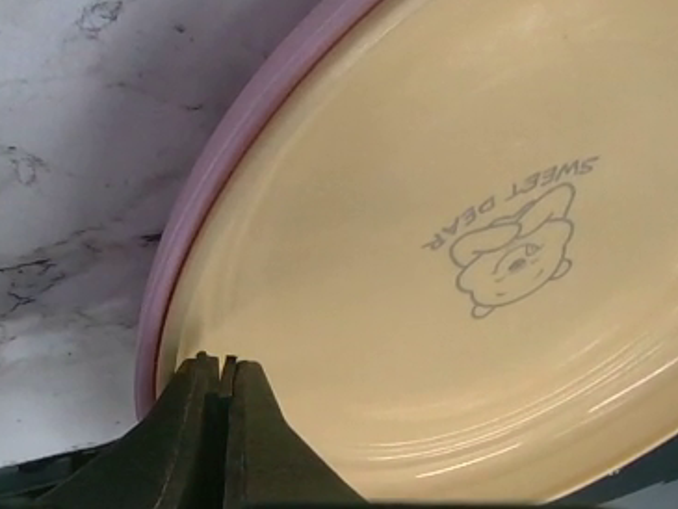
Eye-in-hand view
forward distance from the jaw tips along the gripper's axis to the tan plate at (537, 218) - 4.5 centimetres
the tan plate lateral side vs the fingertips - right
